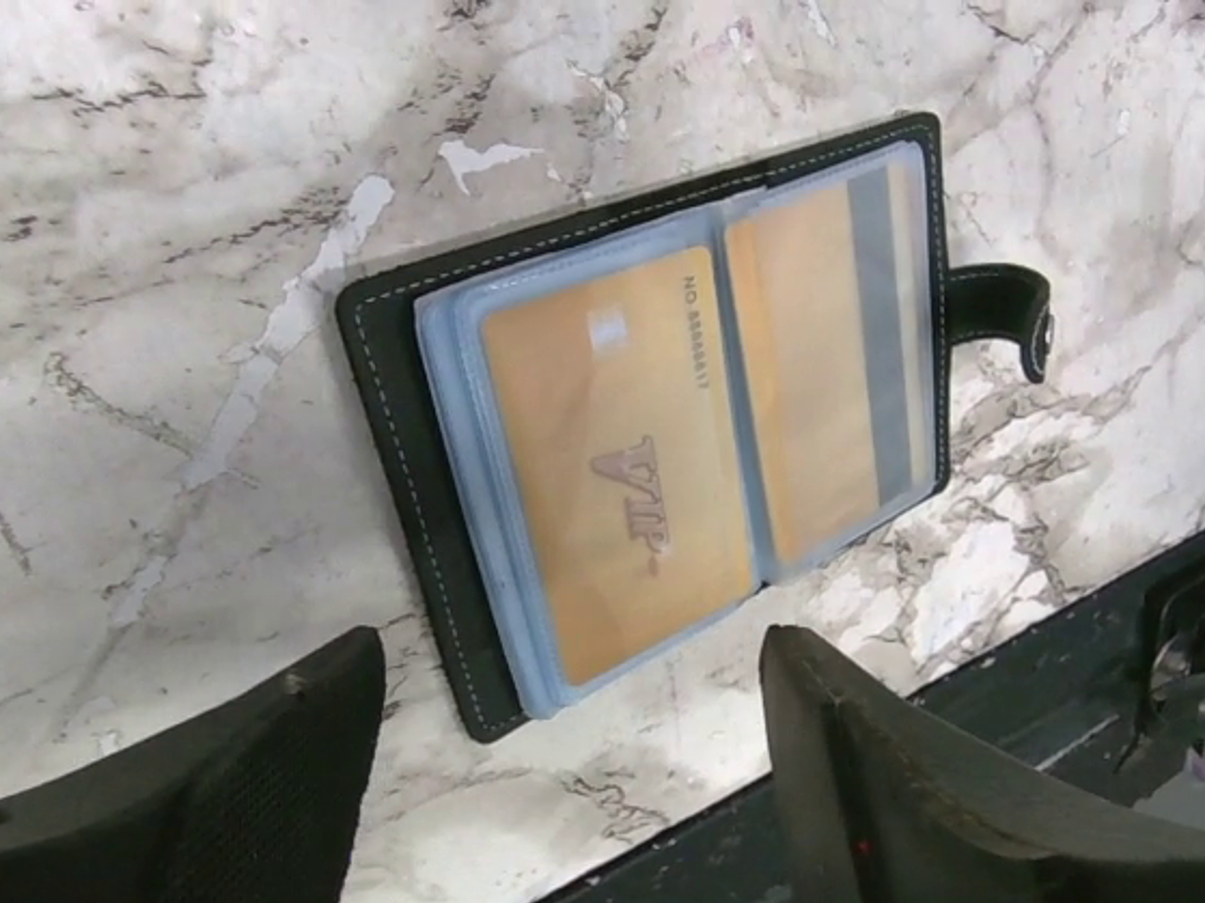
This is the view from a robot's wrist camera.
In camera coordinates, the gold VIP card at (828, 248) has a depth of 21 cm.
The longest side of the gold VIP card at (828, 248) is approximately 9 cm.
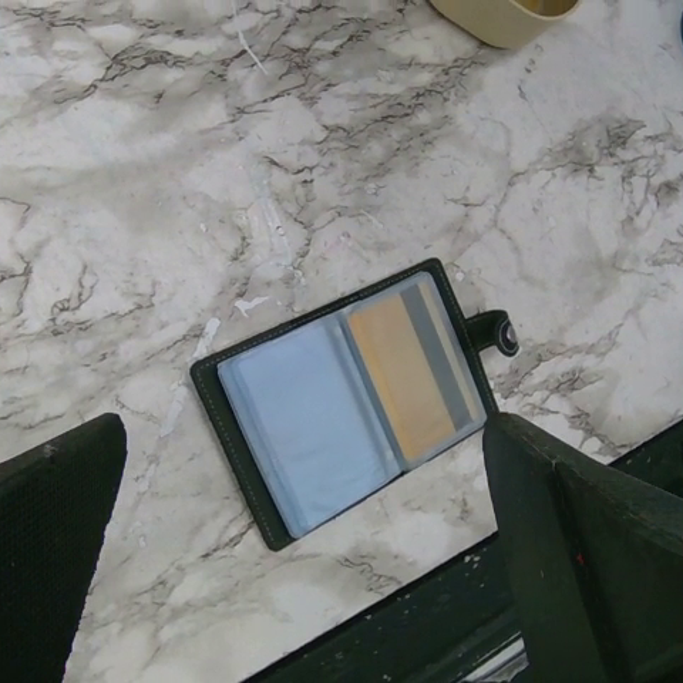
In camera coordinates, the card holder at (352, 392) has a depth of 32 cm.
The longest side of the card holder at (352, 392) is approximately 16 cm.
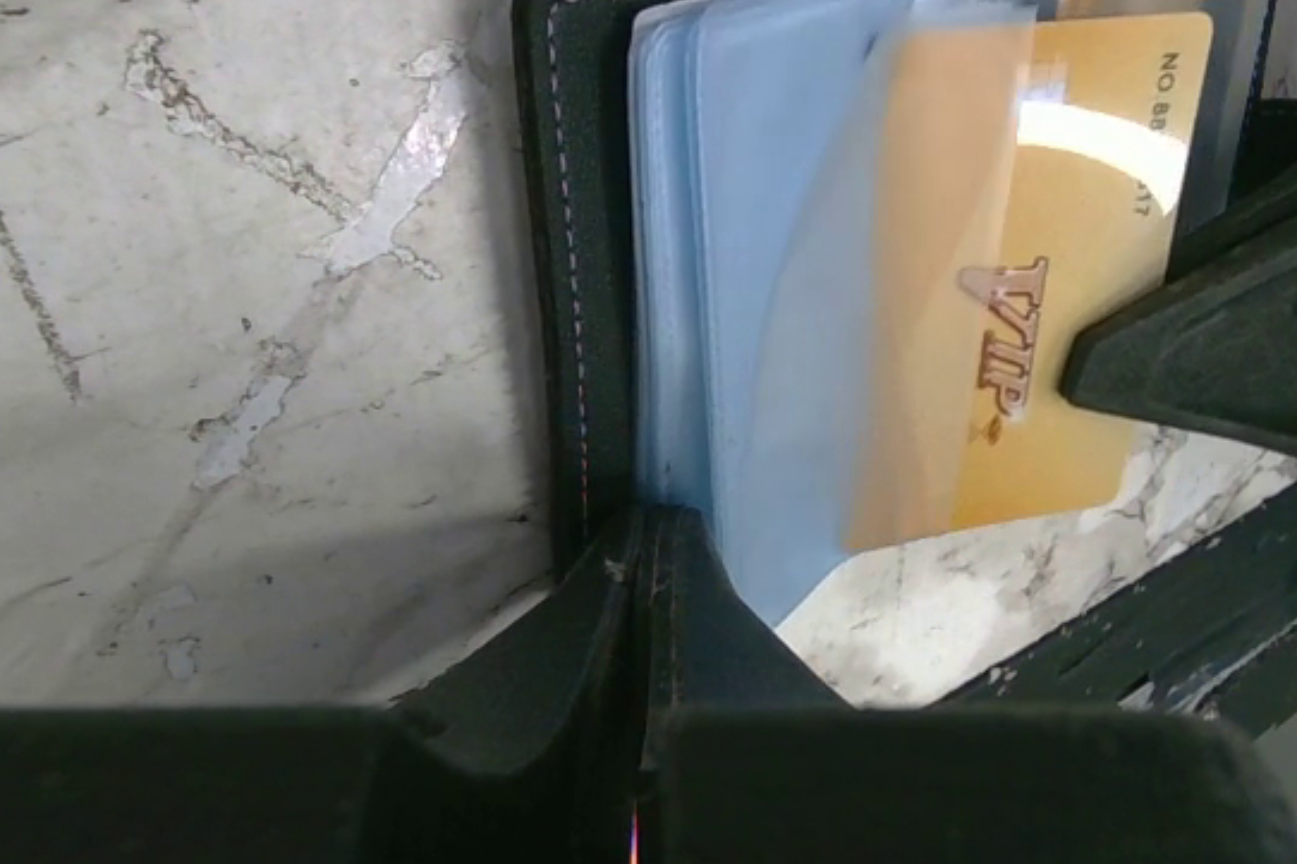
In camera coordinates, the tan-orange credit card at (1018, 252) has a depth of 16 cm.
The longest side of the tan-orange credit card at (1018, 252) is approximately 8 cm.
